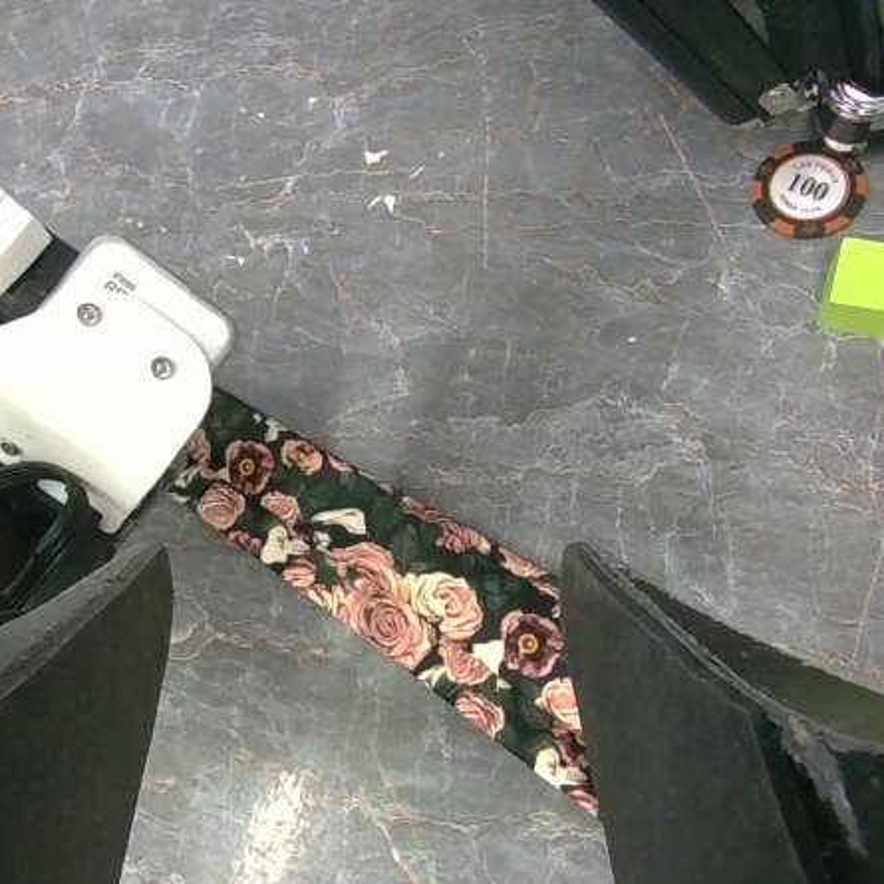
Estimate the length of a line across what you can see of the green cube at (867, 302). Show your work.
Real size ≈ 3.3 cm
Opposite edges: (861, 337), (879, 241)
Size in the image = sqrt((879 - 861)^2 + (337 - 241)^2) = 98 px
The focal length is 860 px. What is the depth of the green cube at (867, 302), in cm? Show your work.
Depth = focal length * real size / size in the image = 860 * 3.3 / 98 = 29.0 cm
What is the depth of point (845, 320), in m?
0.30
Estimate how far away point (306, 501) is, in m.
0.34
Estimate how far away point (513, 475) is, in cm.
33.2
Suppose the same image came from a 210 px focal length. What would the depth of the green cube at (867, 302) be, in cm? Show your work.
Depth = focal length * real size / size in the image = 210 * 3.3 / 98 = 7.1 cm
